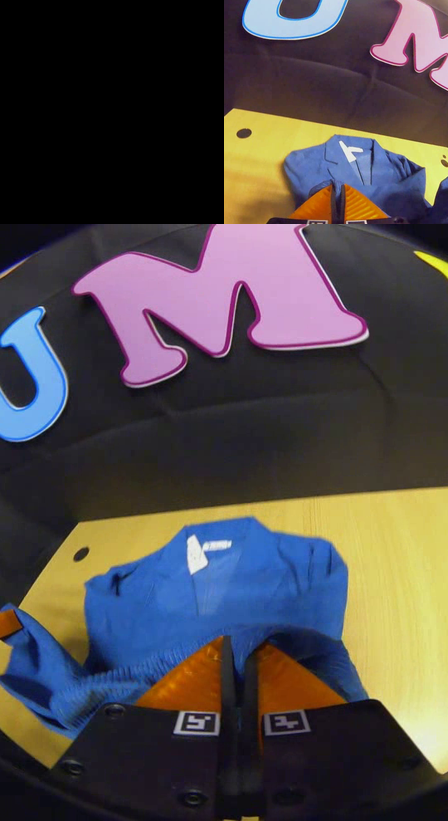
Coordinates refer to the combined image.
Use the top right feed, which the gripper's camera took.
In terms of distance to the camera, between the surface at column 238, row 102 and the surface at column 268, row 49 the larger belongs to the surface at column 238, row 102.
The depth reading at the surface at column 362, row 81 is 39.4 centimetres.
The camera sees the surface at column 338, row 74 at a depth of 38.0 centimetres.
